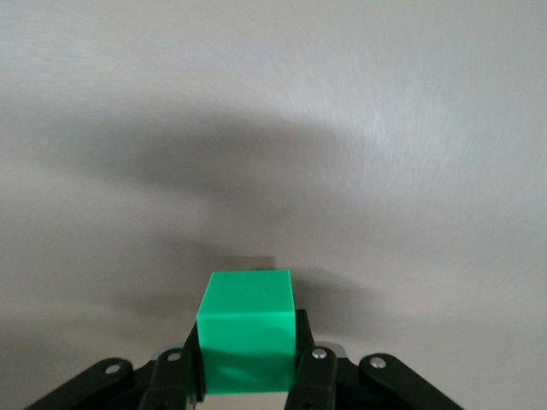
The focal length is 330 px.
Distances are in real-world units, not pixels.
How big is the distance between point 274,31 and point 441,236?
0.404 ft

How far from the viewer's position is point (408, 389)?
0.312ft

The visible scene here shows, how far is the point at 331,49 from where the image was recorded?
0.144m

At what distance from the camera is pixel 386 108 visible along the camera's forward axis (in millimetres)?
149

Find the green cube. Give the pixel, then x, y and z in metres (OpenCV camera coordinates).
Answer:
[245,330], at (-0.011, 0.045, 0.120)

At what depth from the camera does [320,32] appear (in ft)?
0.470

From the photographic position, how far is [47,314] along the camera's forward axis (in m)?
0.180

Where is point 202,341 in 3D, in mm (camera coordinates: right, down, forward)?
(-27, 49, 121)

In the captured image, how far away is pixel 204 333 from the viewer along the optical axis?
120mm

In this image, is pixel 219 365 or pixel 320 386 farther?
pixel 219 365

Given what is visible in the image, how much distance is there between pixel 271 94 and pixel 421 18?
0.072 meters

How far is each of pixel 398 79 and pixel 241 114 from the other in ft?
0.236

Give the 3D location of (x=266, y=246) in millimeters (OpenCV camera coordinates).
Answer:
(-5, 20, 166)

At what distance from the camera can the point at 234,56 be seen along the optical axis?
0.147 m

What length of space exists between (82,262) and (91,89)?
88 mm

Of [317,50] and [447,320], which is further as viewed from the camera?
[447,320]

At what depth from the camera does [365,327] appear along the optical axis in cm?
17.2

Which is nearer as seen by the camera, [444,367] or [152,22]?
[152,22]
